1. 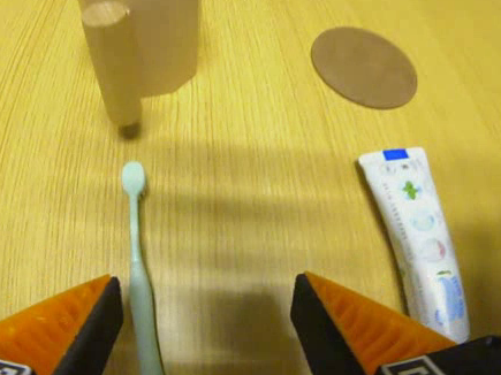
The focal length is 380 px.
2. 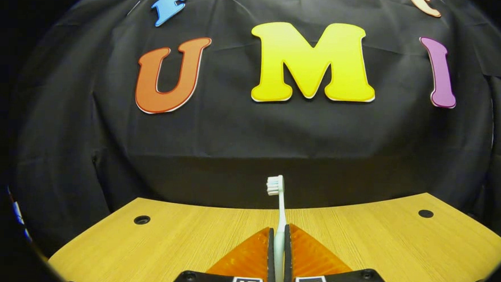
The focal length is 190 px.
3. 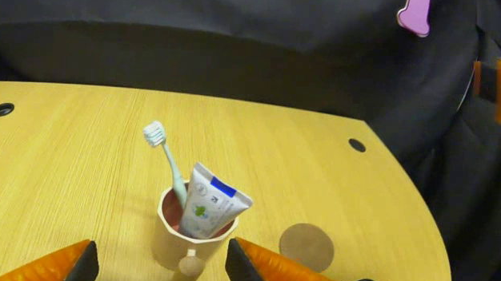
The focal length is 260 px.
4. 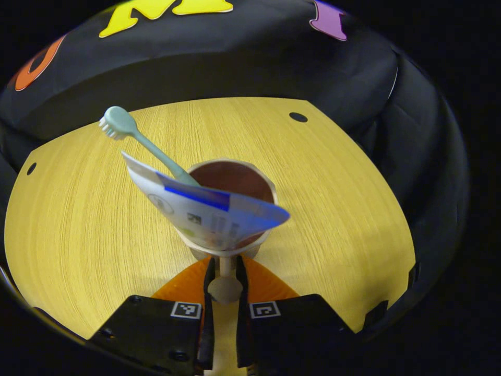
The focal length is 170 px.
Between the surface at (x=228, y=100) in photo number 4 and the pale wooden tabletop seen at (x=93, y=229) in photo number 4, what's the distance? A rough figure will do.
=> Approx. 0.41 m
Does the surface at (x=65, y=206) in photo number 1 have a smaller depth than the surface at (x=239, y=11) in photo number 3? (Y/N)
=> Y
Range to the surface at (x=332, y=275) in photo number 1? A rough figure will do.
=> Approx. 0.20 m
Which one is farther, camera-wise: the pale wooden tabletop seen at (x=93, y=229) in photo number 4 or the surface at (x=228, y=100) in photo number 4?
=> The surface at (x=228, y=100) in photo number 4
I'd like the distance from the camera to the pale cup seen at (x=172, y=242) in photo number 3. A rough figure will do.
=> Approx. 0.19 m
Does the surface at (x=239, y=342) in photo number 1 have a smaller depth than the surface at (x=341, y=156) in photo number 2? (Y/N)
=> Y
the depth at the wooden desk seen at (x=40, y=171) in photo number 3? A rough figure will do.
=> Approx. 0.25 m
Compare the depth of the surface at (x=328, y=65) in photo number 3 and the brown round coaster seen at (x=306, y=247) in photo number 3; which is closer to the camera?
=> The brown round coaster seen at (x=306, y=247) in photo number 3
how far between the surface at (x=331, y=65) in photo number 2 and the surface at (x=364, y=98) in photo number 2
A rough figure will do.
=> Approx. 0.11 m
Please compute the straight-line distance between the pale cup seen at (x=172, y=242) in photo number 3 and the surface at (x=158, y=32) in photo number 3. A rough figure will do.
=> Approx. 0.44 m
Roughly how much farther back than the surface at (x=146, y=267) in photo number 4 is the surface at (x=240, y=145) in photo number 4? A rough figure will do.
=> Approx. 0.14 m
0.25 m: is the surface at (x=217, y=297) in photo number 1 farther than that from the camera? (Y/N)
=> N
